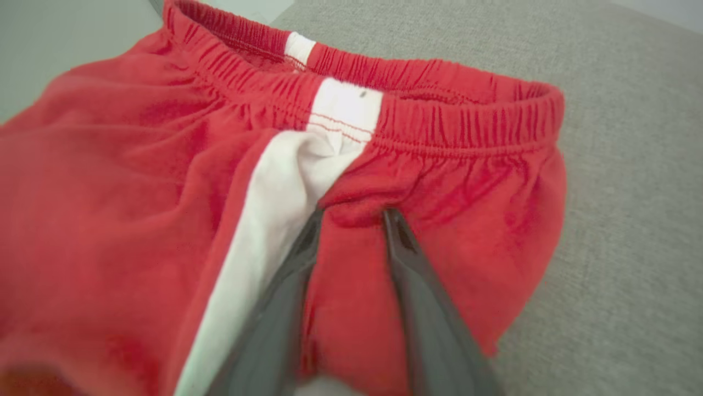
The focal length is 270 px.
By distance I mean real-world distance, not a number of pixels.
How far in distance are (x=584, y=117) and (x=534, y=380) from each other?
10.6 centimetres

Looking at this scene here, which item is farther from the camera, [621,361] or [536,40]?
[536,40]

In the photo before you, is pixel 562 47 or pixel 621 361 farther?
pixel 562 47

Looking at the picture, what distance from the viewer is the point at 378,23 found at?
149 millimetres

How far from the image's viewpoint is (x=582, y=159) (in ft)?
0.329

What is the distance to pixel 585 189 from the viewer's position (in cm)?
9.5

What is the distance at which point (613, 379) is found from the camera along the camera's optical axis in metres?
0.073

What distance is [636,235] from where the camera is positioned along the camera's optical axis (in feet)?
0.289

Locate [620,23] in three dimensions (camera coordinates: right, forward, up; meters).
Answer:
(0.155, 0.139, 0.107)

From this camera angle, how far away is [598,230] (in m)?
0.089

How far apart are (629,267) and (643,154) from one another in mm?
51

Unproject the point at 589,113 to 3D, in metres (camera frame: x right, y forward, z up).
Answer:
(0.103, 0.109, 0.041)

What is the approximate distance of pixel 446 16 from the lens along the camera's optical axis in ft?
0.480

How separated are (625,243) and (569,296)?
30 millimetres

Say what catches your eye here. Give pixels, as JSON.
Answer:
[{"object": "red shorts", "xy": [138, 193]}]

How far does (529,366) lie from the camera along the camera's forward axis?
7.6 cm
